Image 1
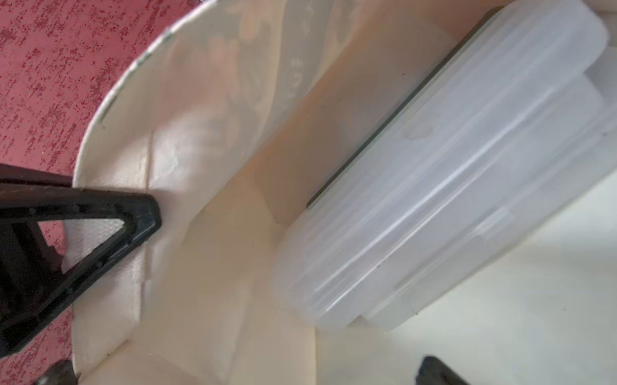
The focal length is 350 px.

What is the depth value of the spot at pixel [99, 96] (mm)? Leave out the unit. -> 644
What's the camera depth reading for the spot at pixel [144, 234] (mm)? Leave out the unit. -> 141
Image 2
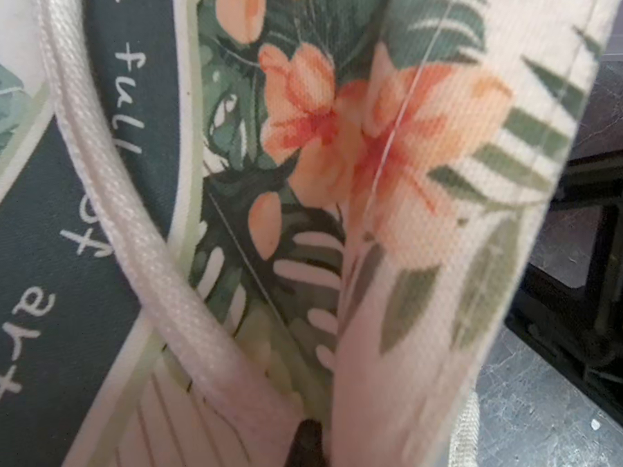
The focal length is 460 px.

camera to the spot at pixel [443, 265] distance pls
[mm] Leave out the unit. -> 79
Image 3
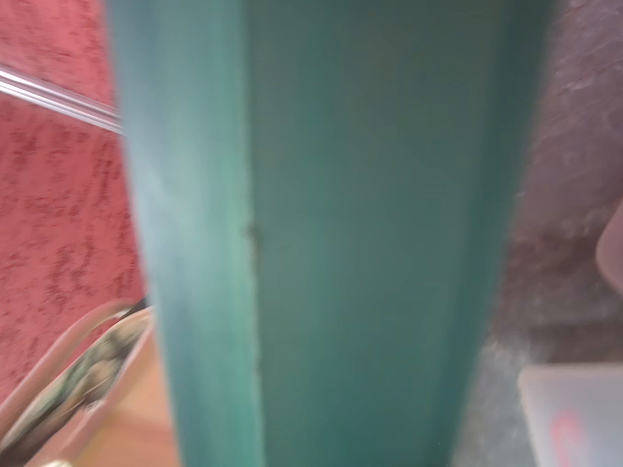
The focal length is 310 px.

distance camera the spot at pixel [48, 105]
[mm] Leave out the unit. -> 575
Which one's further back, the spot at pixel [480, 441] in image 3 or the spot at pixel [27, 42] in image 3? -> spot at pixel [27, 42] in image 3
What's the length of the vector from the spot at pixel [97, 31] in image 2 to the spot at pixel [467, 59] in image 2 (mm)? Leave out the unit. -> 135
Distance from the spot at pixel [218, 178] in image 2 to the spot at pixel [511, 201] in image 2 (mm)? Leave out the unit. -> 88
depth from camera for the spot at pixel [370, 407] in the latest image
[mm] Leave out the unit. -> 66
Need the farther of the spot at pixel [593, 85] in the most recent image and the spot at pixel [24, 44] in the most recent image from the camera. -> spot at pixel [24, 44] in the most recent image
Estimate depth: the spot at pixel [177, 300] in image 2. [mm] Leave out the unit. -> 143
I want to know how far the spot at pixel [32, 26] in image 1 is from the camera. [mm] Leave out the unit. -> 572
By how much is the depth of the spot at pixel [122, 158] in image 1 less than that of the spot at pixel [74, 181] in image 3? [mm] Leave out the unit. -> 464
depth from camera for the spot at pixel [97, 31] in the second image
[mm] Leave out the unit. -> 159
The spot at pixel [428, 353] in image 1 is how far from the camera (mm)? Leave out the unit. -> 247
